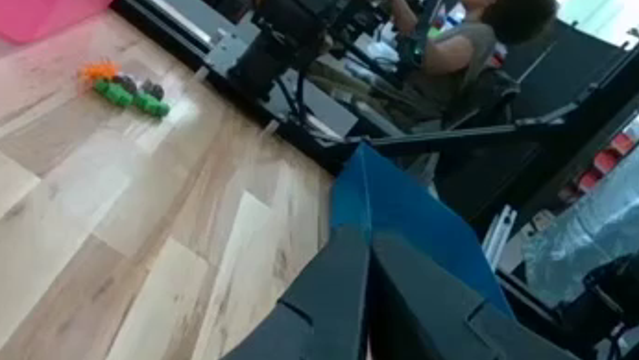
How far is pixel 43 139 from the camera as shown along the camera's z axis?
415 millimetres

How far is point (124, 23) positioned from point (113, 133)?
10.33 inches

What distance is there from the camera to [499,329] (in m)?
0.068

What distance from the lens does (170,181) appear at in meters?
0.490

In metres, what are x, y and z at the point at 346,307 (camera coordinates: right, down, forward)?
(0.003, 0.015, 0.073)

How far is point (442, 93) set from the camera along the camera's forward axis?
6.508 feet

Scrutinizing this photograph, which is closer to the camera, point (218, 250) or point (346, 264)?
point (346, 264)

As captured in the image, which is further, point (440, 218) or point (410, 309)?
point (440, 218)

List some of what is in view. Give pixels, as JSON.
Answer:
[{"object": "person", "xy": [490, 12]}]

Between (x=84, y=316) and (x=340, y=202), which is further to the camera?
(x=340, y=202)

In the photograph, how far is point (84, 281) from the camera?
33.9cm

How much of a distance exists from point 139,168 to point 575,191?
3.140 m

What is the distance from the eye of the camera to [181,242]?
1.422 feet

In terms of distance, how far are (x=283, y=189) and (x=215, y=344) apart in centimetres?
28.0

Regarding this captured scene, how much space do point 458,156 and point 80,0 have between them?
551mm

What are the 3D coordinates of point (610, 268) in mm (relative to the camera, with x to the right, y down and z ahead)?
(425, 129, 878)

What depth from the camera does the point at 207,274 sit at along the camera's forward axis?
1.401 feet

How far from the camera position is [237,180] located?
579 millimetres
